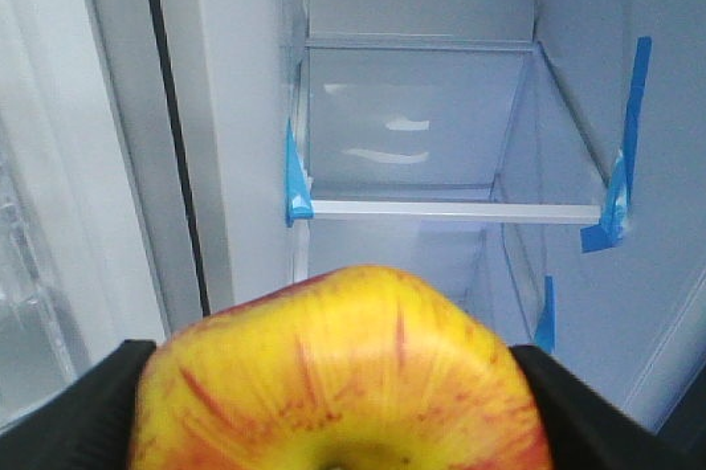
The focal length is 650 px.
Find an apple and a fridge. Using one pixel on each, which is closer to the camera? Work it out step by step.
Apple: at (334, 420), depth ~ 8.7 cm
Fridge: at (172, 125), depth ~ 30.5 cm
Comparison: 8.7 < 30.5
Closer to the camera: apple
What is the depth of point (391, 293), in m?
0.094
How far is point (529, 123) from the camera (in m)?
0.852
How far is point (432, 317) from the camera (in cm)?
9.3
